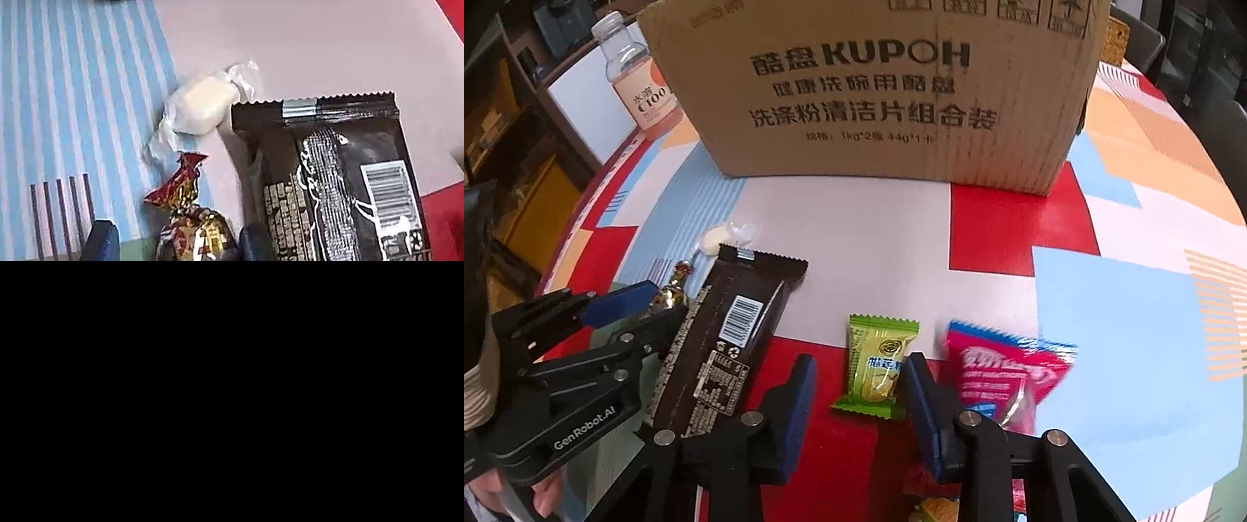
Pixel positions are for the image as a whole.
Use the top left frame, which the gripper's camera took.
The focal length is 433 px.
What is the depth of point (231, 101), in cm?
15.0
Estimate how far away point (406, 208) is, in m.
0.121
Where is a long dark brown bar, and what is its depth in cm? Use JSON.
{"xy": [344, 210], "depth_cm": 12.1}
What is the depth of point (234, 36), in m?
0.173
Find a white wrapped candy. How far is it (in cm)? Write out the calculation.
Position in the image: (203, 103)
Edges: (180, 84), (216, 128)
Span in the image = sqrt((216 - 180)^2 + (128 - 84)^2) = 57 px
True span ≈ 2.0 cm
Distance from the camera = focal length * true span / span in the image = 433 * 2.0 / 57 = 15.2 cm
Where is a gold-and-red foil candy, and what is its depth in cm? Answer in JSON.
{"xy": [198, 259], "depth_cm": 11.3}
